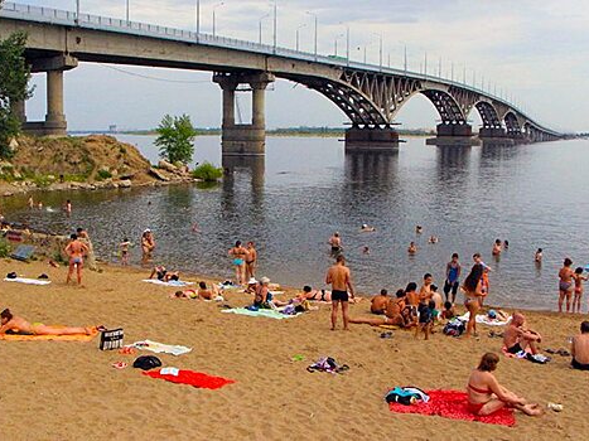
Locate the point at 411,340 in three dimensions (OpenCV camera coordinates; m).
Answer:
(2.66, 2.74, 16.24)

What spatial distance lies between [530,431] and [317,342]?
5.64 meters

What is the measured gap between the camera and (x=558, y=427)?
11.0 metres

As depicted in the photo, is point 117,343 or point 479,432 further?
point 117,343

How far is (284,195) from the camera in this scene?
195 feet

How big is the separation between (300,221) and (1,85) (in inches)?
881

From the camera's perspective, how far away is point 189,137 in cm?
7886

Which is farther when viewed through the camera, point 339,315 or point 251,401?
point 339,315

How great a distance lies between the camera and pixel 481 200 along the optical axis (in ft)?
191

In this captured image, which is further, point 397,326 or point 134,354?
point 397,326

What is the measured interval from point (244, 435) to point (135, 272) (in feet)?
57.5

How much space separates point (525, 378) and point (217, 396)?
6.07 metres

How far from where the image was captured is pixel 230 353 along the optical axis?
46.1 ft

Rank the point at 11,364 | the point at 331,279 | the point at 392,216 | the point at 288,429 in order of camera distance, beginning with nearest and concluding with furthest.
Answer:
the point at 288,429
the point at 11,364
the point at 331,279
the point at 392,216

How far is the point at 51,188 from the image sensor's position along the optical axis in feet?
194

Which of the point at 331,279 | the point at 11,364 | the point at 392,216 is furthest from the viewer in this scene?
the point at 392,216

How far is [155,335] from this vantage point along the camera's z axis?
15.1 metres

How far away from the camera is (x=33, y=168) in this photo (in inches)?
2489

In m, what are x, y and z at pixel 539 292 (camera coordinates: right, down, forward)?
(8.87, 2.64, 26.18)

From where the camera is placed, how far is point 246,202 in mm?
54100

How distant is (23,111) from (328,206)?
3339 centimetres

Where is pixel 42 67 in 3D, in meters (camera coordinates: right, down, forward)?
(-24.55, -14.92, 67.61)

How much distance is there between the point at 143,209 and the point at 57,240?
1981 centimetres
